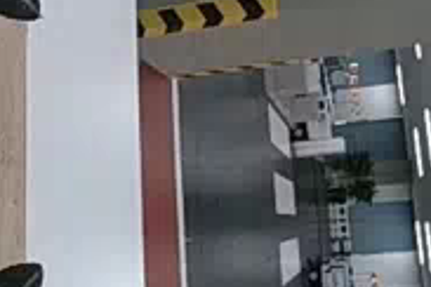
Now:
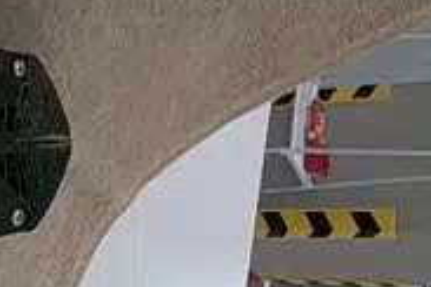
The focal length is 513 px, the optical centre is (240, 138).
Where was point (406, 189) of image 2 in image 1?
out of view
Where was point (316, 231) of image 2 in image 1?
[209, 21]
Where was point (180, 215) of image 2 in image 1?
out of view
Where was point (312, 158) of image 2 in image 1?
out of view
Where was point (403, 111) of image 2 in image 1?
out of view
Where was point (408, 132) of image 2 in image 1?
out of view
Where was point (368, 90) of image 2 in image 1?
out of view
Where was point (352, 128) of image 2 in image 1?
out of view
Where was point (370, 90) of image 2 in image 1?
out of view
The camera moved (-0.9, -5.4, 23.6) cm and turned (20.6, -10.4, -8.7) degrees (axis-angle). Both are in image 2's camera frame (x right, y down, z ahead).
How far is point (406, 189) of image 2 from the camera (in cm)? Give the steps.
Match in image 1: out of view, so can't triangulate
Depth by eye ~ 202.3 cm
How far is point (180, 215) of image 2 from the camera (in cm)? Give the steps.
Match in image 1: out of view, so can't triangulate
Depth by eye ~ 36.6 cm
